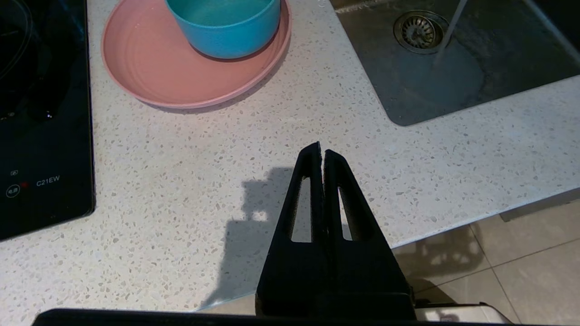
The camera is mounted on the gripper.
<question>dist the spot at pixel 83,266 to the spot at pixel 19,256? (in cm)</question>
<answer>6</answer>
<question>The spot at pixel 414,226 is less than 40 cm from camera, true? Reply YES or NO.</question>
<answer>YES</answer>
<question>Say the depth of the spot at pixel 19,256. (in cm)</question>
<answer>26</answer>
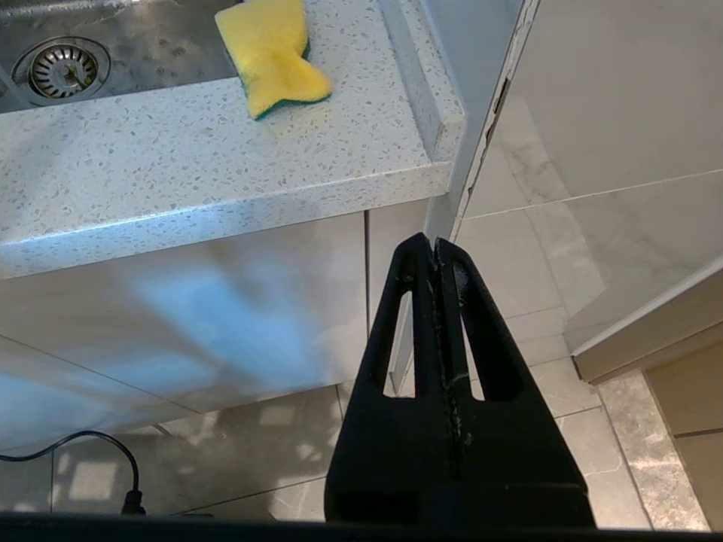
<question>dist the spot at pixel 154,275 to the spot at pixel 640,345? (in cm)</question>
<answer>79</answer>
<question>The spot at pixel 427,62 is less than 23 cm from camera, true? Reply YES or NO.</question>
<answer>NO</answer>
<question>Say the depth of the spot at pixel 629,490. (in cm)</question>
<answer>93</answer>
